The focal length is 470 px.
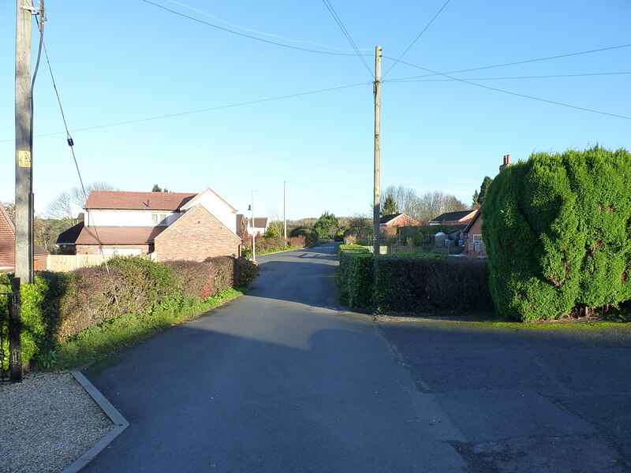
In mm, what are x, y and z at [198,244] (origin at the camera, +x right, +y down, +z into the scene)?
(-8568, 606, 34375)

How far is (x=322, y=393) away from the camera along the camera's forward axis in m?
6.31

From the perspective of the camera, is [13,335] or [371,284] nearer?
[13,335]

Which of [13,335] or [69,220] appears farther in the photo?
[69,220]

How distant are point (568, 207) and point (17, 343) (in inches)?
394

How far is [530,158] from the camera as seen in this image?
33.8 ft

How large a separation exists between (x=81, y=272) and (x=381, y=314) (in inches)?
298

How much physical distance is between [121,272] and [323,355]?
17.8 ft

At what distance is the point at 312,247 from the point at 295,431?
73017mm

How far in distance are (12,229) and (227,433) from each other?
27.0m

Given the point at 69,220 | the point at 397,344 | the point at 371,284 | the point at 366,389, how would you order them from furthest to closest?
the point at 69,220
the point at 371,284
the point at 397,344
the point at 366,389

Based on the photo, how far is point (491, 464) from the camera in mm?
4223

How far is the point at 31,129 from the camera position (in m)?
7.72

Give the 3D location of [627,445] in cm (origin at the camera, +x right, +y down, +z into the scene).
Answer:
(296, 199, 446)

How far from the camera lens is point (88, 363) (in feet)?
26.2

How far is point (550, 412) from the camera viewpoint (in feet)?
17.7

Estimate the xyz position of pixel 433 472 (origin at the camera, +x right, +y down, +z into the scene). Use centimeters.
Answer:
(103, 207, 411)

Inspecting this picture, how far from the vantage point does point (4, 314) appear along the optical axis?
6785 mm

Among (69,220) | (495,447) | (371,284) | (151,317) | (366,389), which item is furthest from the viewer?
(69,220)

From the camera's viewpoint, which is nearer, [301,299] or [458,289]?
[458,289]

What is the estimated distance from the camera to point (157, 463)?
434cm

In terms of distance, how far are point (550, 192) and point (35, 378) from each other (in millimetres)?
9840

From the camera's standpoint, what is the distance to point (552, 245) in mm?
9688
